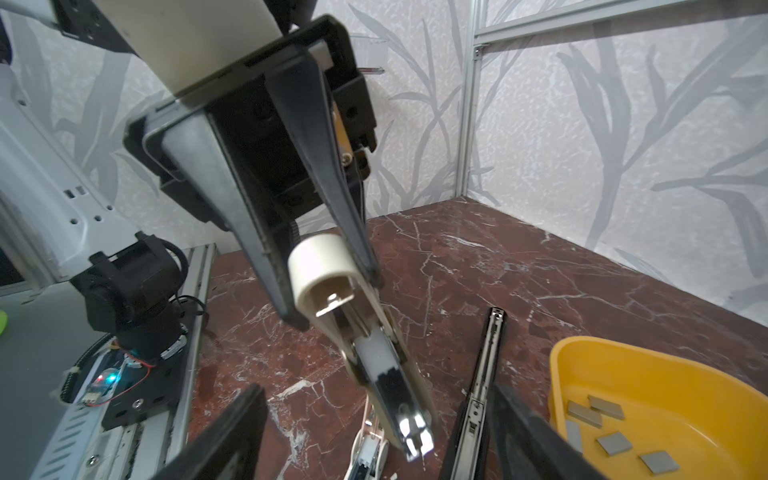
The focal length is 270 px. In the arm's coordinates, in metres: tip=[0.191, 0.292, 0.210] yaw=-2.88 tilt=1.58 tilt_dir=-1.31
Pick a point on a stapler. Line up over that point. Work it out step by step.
Stapler: pixel (316, 266)
Where the gripper would land: below the picture
Error right in the picture ~ -0.013 m
Error up in the picture ~ 0.005 m
Picture right, in the arm's axes = (cos(yaw), sin(yaw)) = (cos(-2.88), sin(-2.88)) = (-0.966, -0.259)
Picture up, in the arm's axes = (-sin(yaw), cos(yaw)) = (0.259, -0.966)
Move = error right * picture right + error up * picture up = -0.013 * (-0.966, -0.259) + 0.005 * (0.259, -0.966) = (0.014, -0.001) m
Target = tip + move = (0.191, 0.292) + (0.014, -0.001) = (0.205, 0.291) m
Length of the move = sqrt(0.014**2 + (-0.001)**2) = 0.014 m
Already lined up (within 0.02 m)? 0.014 < 0.02, so yes
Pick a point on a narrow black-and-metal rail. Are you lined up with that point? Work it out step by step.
Narrow black-and-metal rail: pixel (484, 374)
Where the gripper would land: below the picture
Error right in the picture ~ 0.115 m
Error up in the picture ~ 0.142 m
Picture right, in the arm's axes = (cos(yaw), sin(yaw)) = (cos(-2.88), sin(-2.88)) = (-0.966, -0.259)
Picture up, in the arm's axes = (-sin(yaw), cos(yaw)) = (0.259, -0.966)
Move = error right * picture right + error up * picture up = 0.115 * (-0.966, -0.259) + 0.142 * (0.259, -0.966) = (-0.074, -0.167) m
Target = tip + move = (0.191, 0.292) + (-0.074, -0.167) = (0.117, 0.125) m
Length of the move = sqrt((-0.074)**2 + (-0.167)**2) = 0.183 m
Lined up (within 0.02 m)? 0.183 >= 0.02, so no
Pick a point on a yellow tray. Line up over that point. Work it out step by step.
Yellow tray: pixel (665, 374)
Where the gripper would land: below the picture
Error right in the picture ~ 0.275 m
Error up in the picture ~ 0.116 m
Picture right, in the arm's axes = (cos(yaw), sin(yaw)) = (cos(-2.88), sin(-2.88)) = (-0.966, -0.259)
Picture up, in the arm's axes = (-sin(yaw), cos(yaw)) = (0.259, -0.966)
Move = error right * picture right + error up * picture up = 0.275 * (-0.966, -0.259) + 0.116 * (0.259, -0.966) = (-0.236, -0.183) m
Target = tip + move = (0.191, 0.292) + (-0.236, -0.183) = (-0.045, 0.109) m
Length of the move = sqrt((-0.236)**2 + (-0.183)**2) = 0.299 m
Already lined up (within 0.02 m)? 0.299 >= 0.02, so no
